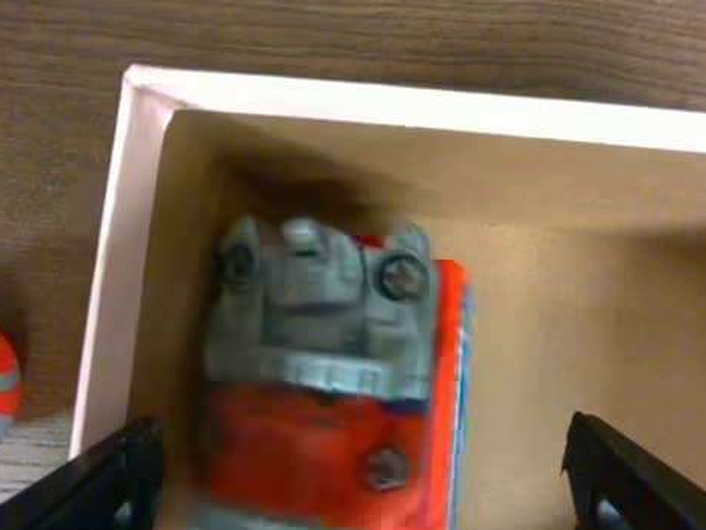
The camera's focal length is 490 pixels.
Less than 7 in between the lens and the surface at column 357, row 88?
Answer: Yes
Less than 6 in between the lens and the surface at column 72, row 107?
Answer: No
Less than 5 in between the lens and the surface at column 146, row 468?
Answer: Yes
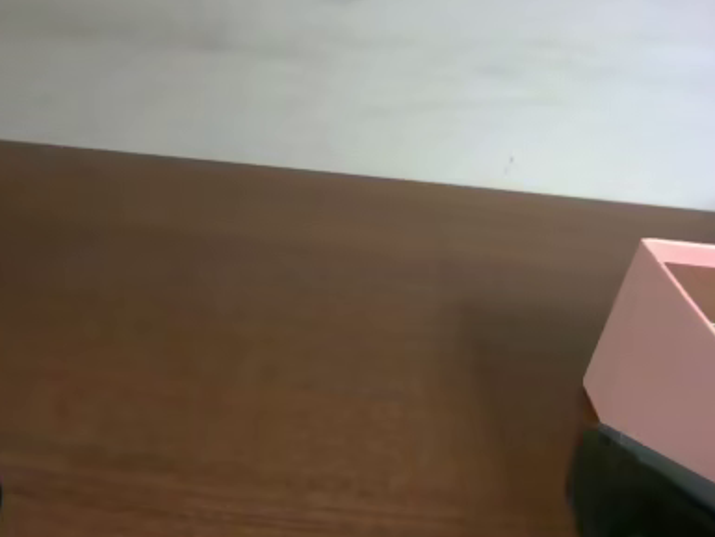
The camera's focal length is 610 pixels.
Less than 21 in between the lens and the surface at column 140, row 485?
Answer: Yes
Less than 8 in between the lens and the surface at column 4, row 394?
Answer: No
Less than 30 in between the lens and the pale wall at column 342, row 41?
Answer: Yes
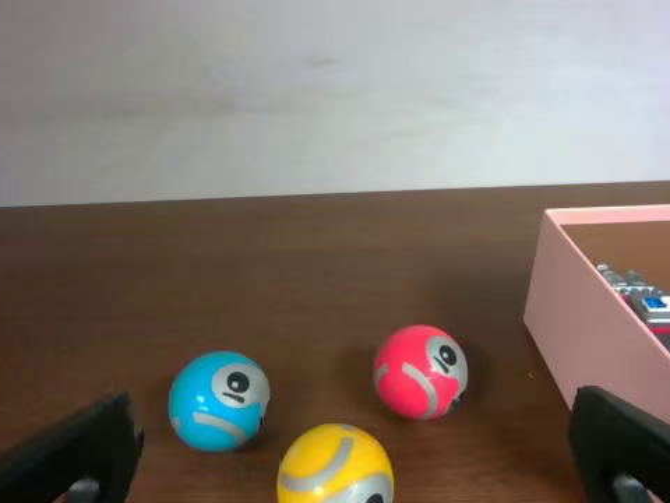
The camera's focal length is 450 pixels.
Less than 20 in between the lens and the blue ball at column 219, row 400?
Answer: Yes
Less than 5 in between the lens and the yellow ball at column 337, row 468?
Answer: No
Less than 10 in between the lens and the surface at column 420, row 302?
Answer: No
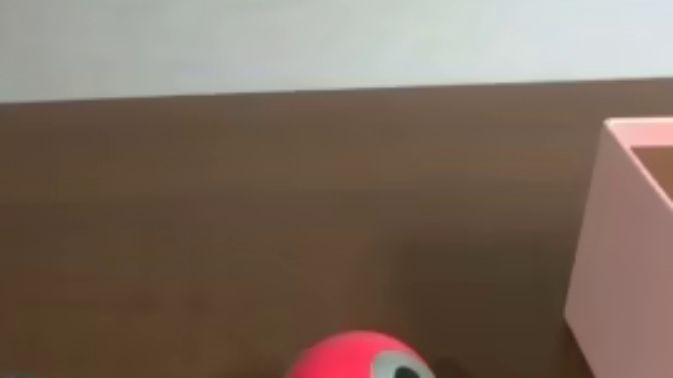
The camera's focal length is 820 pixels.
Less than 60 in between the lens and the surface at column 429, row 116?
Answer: Yes
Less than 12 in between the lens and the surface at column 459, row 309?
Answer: No
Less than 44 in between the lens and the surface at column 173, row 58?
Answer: Yes
